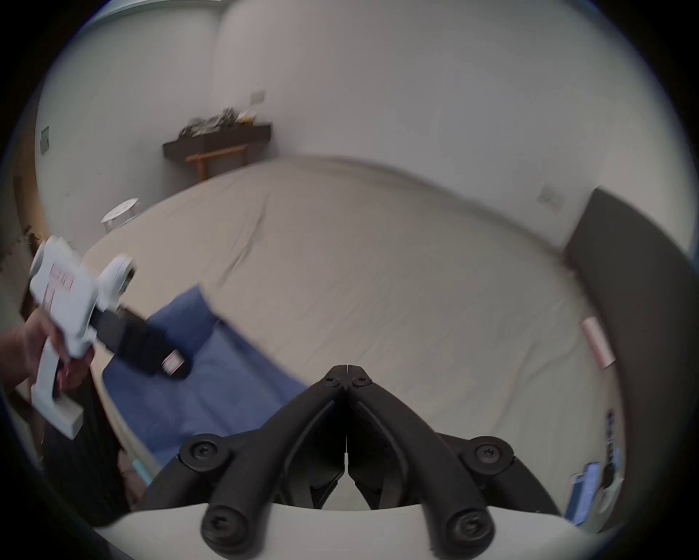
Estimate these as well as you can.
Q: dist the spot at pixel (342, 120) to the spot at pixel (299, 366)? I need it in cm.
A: ~141.3cm
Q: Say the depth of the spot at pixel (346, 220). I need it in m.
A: It's 0.604m away.
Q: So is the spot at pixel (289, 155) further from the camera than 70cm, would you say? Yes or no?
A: Yes.
